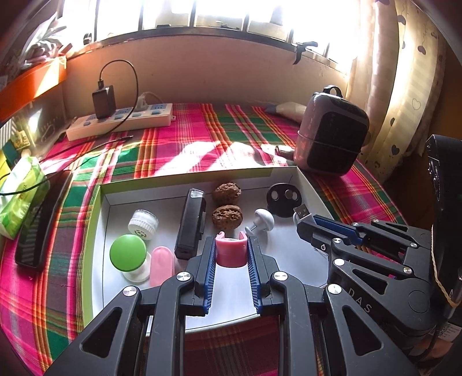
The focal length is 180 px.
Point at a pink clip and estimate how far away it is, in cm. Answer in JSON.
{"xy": [231, 251], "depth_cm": 10.6}
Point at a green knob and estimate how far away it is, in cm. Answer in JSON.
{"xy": [127, 253], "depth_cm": 11.7}
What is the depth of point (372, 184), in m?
0.302
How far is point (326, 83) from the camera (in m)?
0.443
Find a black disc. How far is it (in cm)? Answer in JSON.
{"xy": [283, 196], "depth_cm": 20.2}
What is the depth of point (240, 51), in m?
0.355
